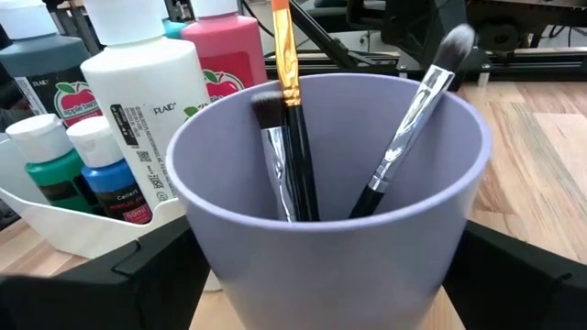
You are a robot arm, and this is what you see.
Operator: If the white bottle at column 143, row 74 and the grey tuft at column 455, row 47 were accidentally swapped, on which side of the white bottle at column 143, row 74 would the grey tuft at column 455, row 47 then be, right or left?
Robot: left
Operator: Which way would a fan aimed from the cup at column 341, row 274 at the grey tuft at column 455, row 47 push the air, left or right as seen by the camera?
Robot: right
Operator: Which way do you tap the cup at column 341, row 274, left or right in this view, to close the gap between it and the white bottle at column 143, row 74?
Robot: left
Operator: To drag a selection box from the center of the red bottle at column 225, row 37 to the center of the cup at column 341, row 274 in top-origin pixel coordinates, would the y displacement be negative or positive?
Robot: positive
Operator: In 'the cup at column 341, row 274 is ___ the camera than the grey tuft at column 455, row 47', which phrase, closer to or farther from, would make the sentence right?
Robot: closer to
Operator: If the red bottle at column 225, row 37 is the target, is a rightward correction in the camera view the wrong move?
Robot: yes
